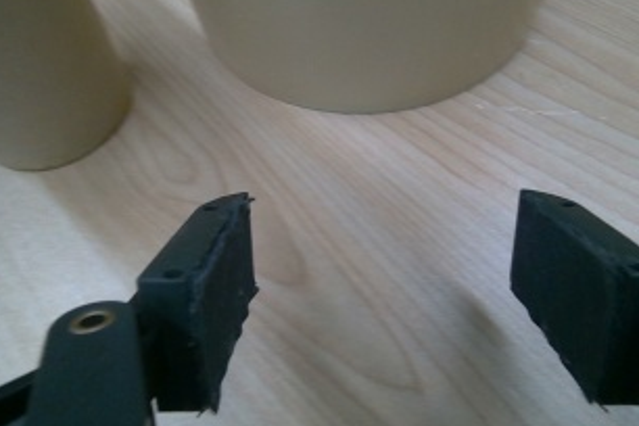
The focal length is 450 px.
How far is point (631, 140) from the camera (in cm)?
14.1
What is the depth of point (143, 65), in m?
0.171
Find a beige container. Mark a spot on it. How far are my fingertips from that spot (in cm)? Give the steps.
Where the fingertips would meet: pixel (381, 224), depth ≈ 11.2 cm
Beige container: pixel (360, 26), depth ≈ 12.0 cm
Forward = object depth - fingertip depth = 12.0 - 11.2 = 0.8 cm
Right of the fingertips ≈ -0.5 cm
Down from the fingertips ≈ -5.2 cm
Total distance = √(forward² + right² + down²) = √(0.8² + (-0.5)² + (-5.2)²) = 5.3 cm
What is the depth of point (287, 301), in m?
0.121
